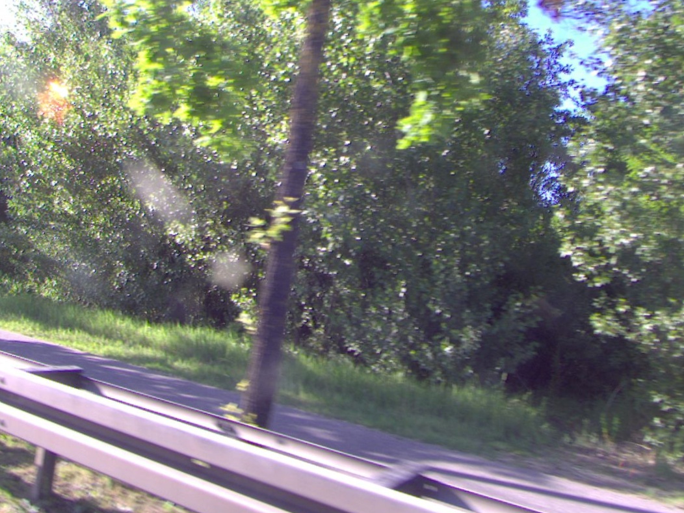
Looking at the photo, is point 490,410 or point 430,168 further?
point 430,168

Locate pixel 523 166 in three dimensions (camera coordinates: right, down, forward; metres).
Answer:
(3.05, -1.46, 11.13)

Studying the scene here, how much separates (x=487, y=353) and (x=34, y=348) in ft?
20.3

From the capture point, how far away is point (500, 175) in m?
11.1

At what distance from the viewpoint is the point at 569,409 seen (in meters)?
9.98

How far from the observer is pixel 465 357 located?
7.98 meters

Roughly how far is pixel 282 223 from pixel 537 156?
840cm

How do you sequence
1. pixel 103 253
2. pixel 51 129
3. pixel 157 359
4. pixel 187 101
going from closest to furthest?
pixel 187 101
pixel 157 359
pixel 51 129
pixel 103 253

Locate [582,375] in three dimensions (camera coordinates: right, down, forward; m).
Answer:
(4.46, 2.14, 12.18)

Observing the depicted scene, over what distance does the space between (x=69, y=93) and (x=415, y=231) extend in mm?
7374

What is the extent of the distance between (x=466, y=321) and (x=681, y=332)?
8.36 ft

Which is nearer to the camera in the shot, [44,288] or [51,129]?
[51,129]

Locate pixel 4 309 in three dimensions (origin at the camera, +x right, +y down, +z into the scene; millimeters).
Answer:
(-6796, 1017, 12516)

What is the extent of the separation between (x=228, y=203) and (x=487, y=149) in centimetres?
532

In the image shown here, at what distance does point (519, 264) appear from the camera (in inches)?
447

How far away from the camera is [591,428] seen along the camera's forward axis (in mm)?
7861

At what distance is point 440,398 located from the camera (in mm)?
7604

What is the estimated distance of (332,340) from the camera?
1066cm

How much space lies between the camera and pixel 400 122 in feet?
14.0

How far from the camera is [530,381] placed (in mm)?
13660

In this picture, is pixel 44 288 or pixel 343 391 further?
pixel 44 288

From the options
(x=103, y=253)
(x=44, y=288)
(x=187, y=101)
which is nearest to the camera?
(x=187, y=101)

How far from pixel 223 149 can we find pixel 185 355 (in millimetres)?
5396
